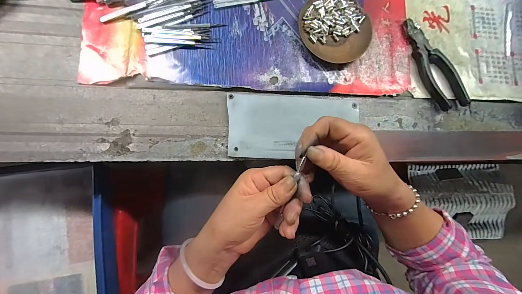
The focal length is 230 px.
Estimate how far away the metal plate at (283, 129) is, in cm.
33.9
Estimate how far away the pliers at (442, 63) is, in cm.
37.5
